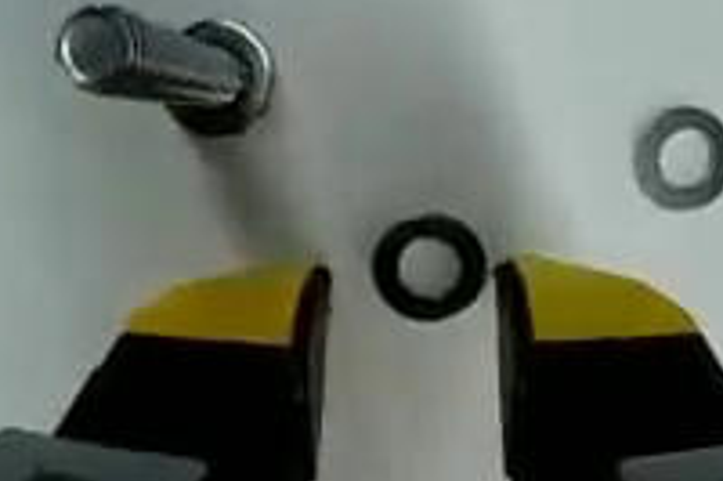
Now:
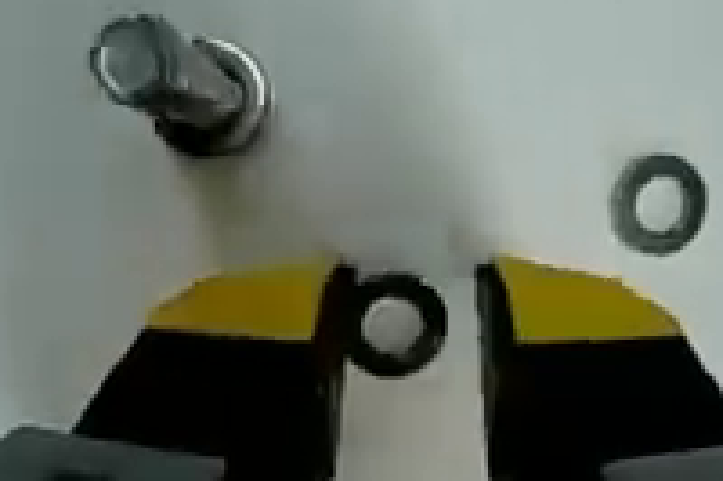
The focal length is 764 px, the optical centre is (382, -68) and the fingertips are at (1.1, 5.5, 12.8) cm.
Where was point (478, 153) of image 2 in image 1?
[499, 112]
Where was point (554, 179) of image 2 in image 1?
[577, 135]
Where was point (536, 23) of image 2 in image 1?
out of view
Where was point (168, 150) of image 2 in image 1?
[181, 131]
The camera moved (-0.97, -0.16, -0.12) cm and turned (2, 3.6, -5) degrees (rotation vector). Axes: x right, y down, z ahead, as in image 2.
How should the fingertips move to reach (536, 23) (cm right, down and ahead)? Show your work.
In image 1: out of view, so can't triangulate
Depth ~ 14.7 cm
Right of the camera = (x - centre x) * depth / focal length = (536 - 382) * 14.7 / 764 = 3.0 cm
Down from the camera = (y - centre y) * depth / focal length = (23 - (-68)) * 14.7 / 764 = 1.8 cm
Offset = (right, down, depth) - fingertips = (3.0, 1.8, 14.7) - (1.1, 5.5, 12.8) = (1.9, -3.7, 1.9) cm
Would the fingertips close on that exact spot? no
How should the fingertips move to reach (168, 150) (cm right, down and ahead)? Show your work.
In image 1: (181, 131)
Lens distortion: noticeable, but triangulation still works here
Without the rotation = (181, 131) rotated by (-2, -3.6, 5) degrees = (108, 143)
Shift in x = 108 - 168 = -60 px
Pixels from centre = 108 - 382 = -274 px
Depth = (focal length * move right - pixels from centre * move ahead) / shift = (764 * (-0.97) - (-274) * (-0.12)) / (-60) = (-741.08 - 32.88) / (-60) = -773.96 / (-60) = 12.9 cm
Right of the camera ~ -3.8 cm
Down from the camera ~ 3.9 cm
Offset = (right, down, depth) - fingertips = (-3.8, 3.9, 12.9) - (1.1, 5.5, 12.8) = (-4.9, -1.6, 0.1) cm
Would the fingertips close on that exact spot? maybe
